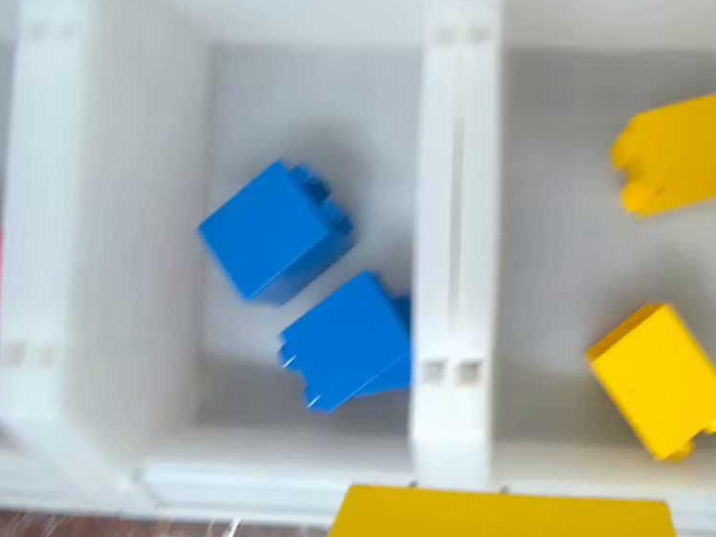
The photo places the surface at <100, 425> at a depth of 8.7 inches.
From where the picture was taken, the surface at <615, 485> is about 7.7 inches away.
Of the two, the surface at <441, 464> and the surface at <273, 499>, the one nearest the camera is the surface at <441, 464>.
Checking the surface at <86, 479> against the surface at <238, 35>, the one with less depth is the surface at <86, 479>.
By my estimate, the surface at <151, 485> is 9.3 inches from the camera.
